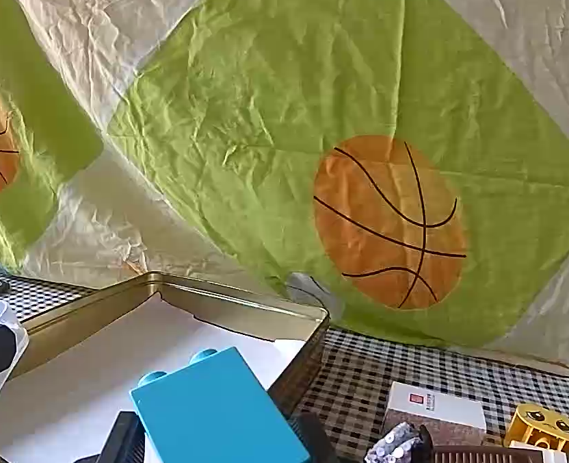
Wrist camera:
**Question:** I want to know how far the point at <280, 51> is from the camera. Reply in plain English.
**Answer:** The camera depth at the point at <280, 51> is 38.2 cm.

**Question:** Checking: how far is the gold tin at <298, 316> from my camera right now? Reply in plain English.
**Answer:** From the viewpoint of this photo, the gold tin at <298, 316> is 38.3 cm away.

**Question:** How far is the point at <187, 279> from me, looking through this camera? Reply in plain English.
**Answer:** The estimated depth of the point at <187, 279> from the camera is 43.1 cm.

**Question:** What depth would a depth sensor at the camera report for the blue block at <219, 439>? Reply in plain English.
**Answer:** In this image, the depth of the blue block at <219, 439> is roughly 8.7 cm.

